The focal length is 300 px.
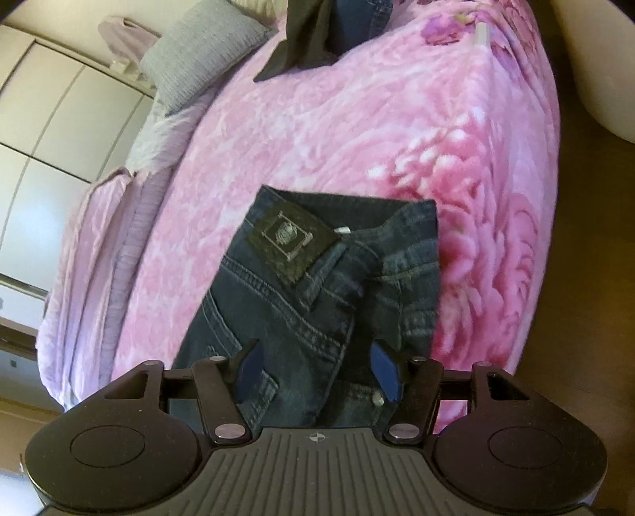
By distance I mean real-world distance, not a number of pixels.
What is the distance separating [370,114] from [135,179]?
0.699m

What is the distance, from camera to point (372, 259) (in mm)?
189

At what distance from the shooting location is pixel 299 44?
35.1 cm

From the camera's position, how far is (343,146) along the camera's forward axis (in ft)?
0.891

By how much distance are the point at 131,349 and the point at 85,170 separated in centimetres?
179.1

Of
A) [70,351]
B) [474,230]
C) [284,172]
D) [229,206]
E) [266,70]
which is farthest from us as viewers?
[70,351]

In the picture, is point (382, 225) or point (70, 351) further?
point (70, 351)

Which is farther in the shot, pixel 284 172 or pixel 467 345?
pixel 284 172

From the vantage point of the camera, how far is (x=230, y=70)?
732 millimetres

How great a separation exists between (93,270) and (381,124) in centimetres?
79.3

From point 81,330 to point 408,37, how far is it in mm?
990

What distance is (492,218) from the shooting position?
0.197 m

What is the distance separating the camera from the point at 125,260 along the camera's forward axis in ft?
2.277

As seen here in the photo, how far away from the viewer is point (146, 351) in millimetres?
531

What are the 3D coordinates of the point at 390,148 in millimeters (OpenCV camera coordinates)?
(60, -110, 231)

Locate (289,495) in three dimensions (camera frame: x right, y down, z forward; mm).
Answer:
(-5, 37, 41)

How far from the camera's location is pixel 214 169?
0.530m

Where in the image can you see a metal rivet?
(377, 399)
